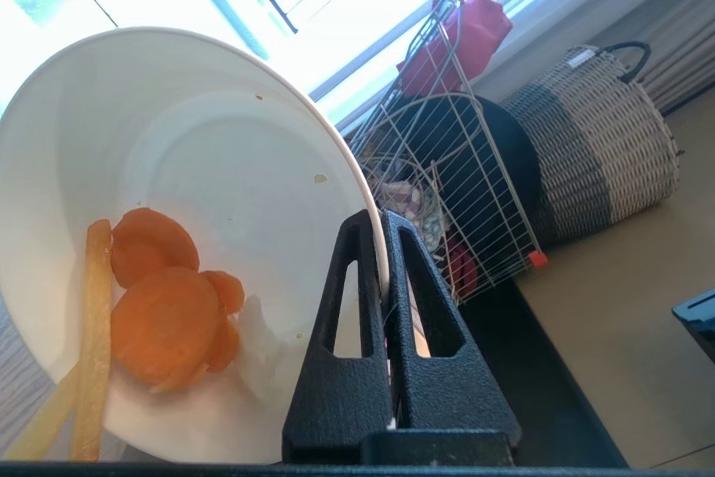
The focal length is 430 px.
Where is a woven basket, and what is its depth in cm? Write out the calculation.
Pixel: (592, 145)
Edge pixels: (566, 53), (633, 214)
Apparent size = sqrt((633 - 566)**2 + (214 - 53)**2) = 174 px
Physical size ~ 36.9 cm
Depth = focal length * physical size / apparent size = 430 * 36.9 / 174 = 91.2 cm
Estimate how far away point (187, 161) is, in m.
0.168
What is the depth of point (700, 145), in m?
0.918
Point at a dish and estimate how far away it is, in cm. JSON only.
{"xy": [182, 132], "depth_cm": 16.0}
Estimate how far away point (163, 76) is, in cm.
13.4
